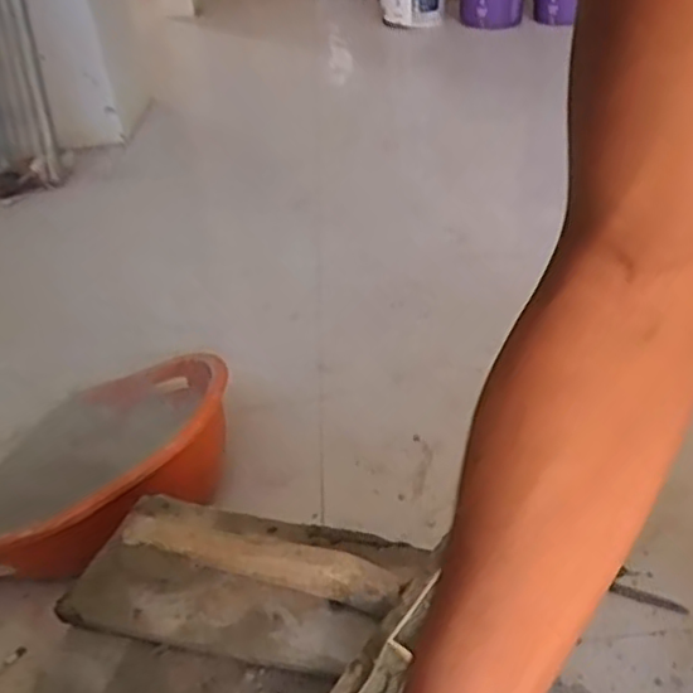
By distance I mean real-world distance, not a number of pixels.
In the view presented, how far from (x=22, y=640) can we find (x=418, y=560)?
1.694 feet

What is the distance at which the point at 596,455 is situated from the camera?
0.328m

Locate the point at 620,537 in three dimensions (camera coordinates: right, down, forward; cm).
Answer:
(12.4, 8.6, 33.1)

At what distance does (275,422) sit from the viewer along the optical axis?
128.2 centimetres

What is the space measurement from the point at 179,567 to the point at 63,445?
51.5 centimetres

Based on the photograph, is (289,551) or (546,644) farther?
(289,551)

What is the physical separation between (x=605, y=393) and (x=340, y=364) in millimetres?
1046

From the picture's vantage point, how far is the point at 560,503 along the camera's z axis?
0.320m

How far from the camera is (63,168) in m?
2.125

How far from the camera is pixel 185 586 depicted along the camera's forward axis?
2.512 feet

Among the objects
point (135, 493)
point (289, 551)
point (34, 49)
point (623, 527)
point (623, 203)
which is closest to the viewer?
point (623, 203)

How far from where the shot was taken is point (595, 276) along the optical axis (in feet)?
1.072

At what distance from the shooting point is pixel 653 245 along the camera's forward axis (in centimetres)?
30.2

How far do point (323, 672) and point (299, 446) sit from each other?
57.4 centimetres

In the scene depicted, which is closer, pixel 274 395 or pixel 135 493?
pixel 135 493

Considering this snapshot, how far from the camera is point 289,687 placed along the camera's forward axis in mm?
687

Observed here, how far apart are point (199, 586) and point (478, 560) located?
20.22 inches

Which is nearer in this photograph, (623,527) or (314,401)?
(623,527)

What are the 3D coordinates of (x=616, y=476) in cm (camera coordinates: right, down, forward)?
(12.1, 5.8, 33.1)

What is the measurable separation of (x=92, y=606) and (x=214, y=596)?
117mm

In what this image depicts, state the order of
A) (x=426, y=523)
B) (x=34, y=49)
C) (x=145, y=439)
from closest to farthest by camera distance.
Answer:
(x=426, y=523), (x=145, y=439), (x=34, y=49)

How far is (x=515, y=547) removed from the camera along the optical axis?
0.313 meters

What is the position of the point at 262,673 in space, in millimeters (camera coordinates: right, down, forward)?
(-79, 306, 705)
